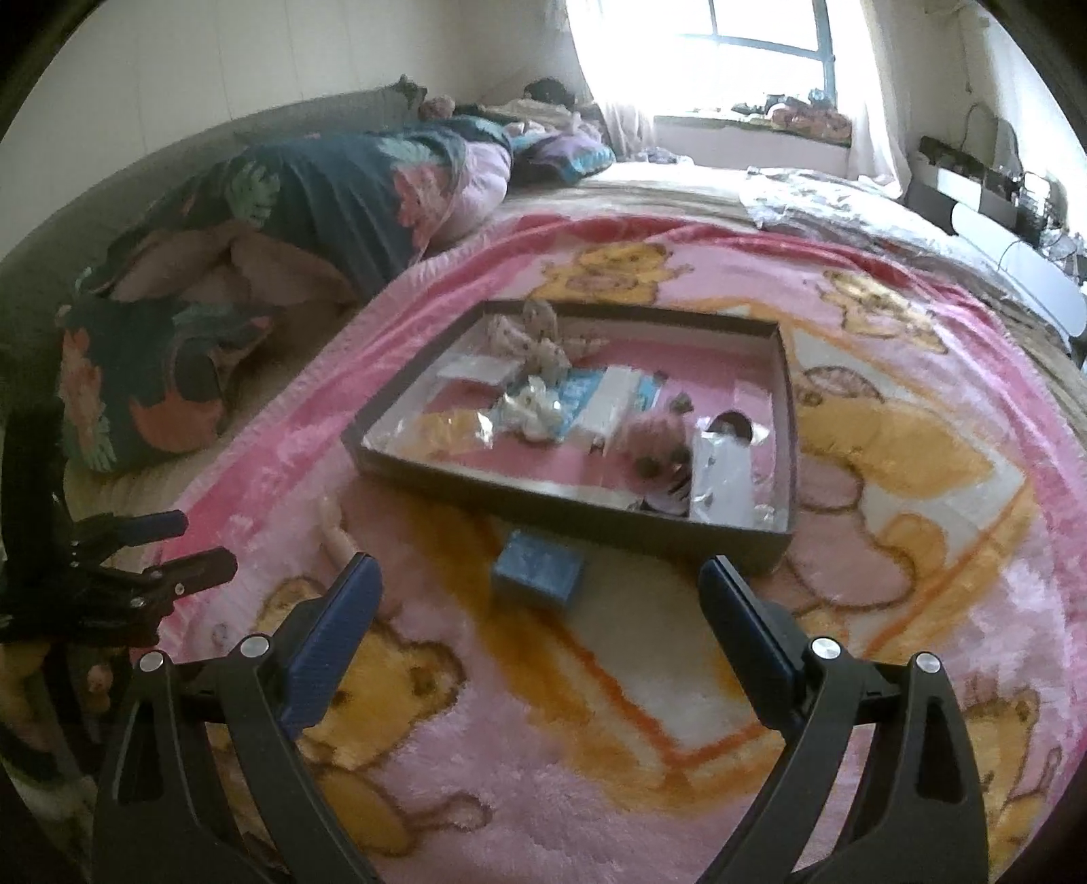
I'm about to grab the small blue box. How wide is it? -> Approx. 42 mm.
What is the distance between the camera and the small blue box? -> Approx. 198 mm.
